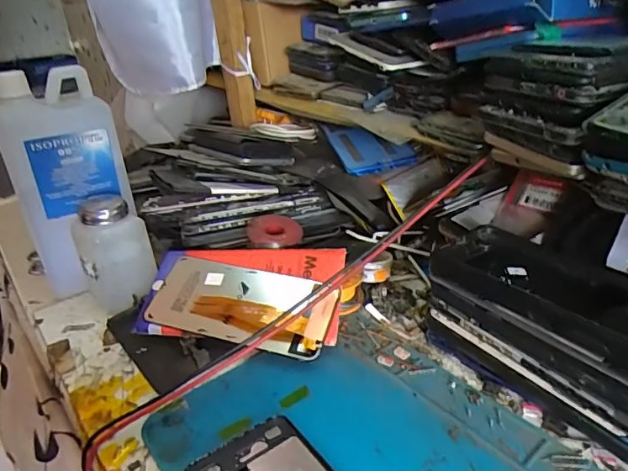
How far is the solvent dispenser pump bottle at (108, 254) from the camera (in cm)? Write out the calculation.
Edge pixels: (97, 195), (131, 307)
True size: about 11.0 cm
Size in pixels = sqrt((131 - 97)^2 + (307 - 195)^2) = 117 px
Focal length: about 490 px
Distance = focal length * true size / size in pixels = 490 * 11.0 / 117 = 46.1 cm
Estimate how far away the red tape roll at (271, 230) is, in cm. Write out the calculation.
Edge pixels: (246, 231), (303, 231)
True size: about 5.5 cm
Size in pixels = 303 - 246 = 57 px
Distance = focal length * true size / size in pixels = 490 * 5.5 / 57 = 47.3 cm
